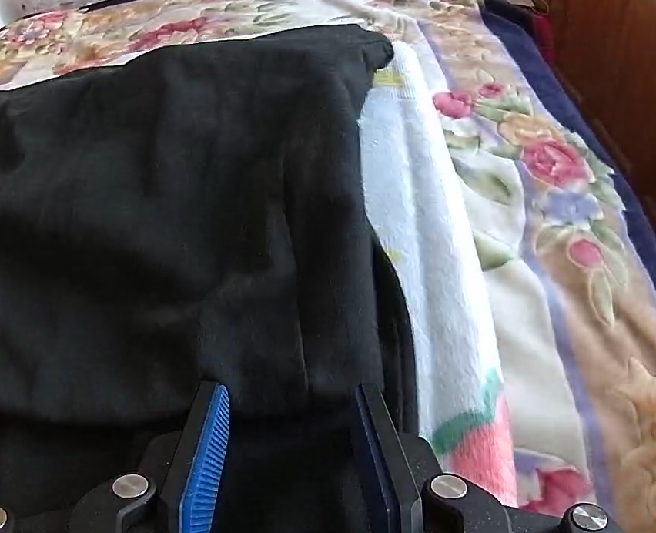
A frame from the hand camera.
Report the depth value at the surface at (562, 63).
148.5 cm
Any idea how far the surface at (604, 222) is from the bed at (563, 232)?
6.8 cm
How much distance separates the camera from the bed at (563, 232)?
53.5 cm
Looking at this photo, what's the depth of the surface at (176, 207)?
15.8 cm
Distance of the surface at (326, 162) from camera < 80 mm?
no
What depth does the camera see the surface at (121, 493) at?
7.1 cm
